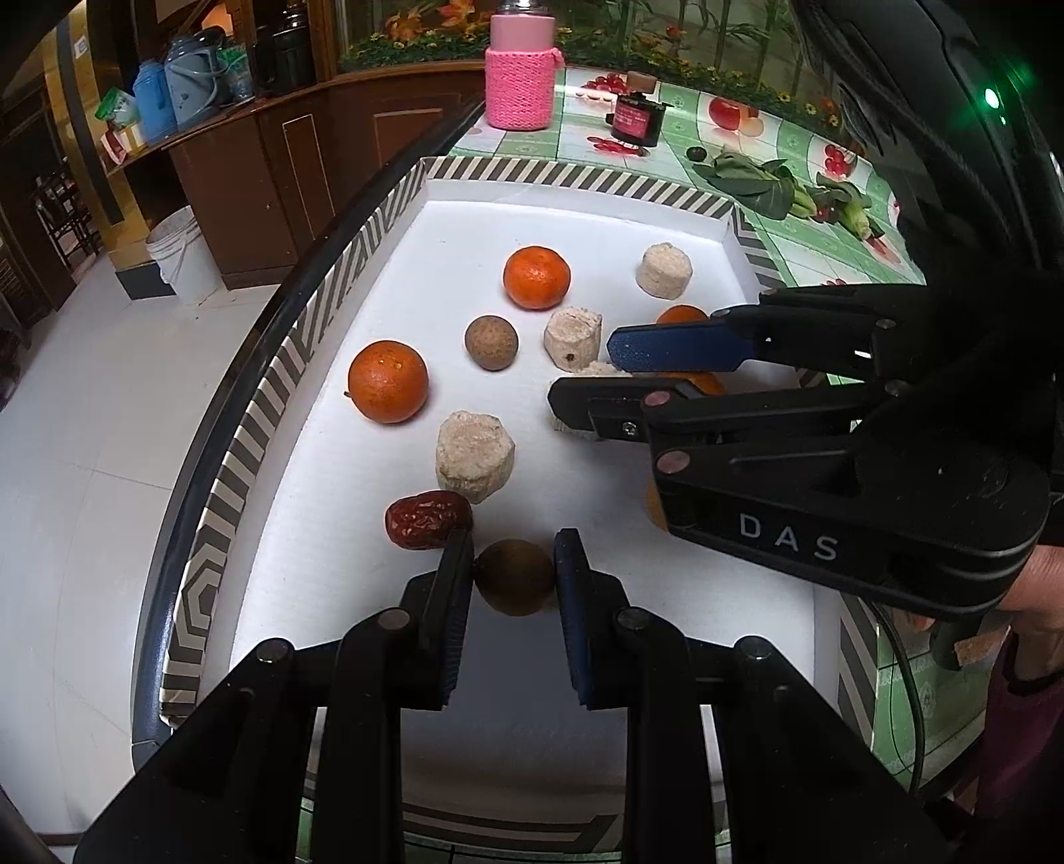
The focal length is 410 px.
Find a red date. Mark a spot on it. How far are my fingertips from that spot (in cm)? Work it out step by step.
Where the fingertips would meet: pixel (511, 542), depth: about 13.1 cm
Red date: pixel (425, 520), depth: about 12.5 cm
Ahead = object depth - fingertip depth = 12.5 - 13.1 = -0.6 cm
Right of the fingertips: about -2.7 cm
Down from the fingertips: about -0.8 cm
Total distance = sqrt(ahead^2 + right^2 + down^2) = sqrt((-0.6)^2 + (-2.7)^2 + (-0.8)^2) = 2.9 cm
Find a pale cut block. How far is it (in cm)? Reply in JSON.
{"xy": [473, 455], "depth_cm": 13.5}
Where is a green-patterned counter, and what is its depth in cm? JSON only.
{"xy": [792, 143], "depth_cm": 38.9}
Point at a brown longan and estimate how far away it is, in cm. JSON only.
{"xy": [513, 574], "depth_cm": 11.3}
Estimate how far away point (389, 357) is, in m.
0.140
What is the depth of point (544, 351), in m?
0.183
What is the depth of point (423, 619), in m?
0.081
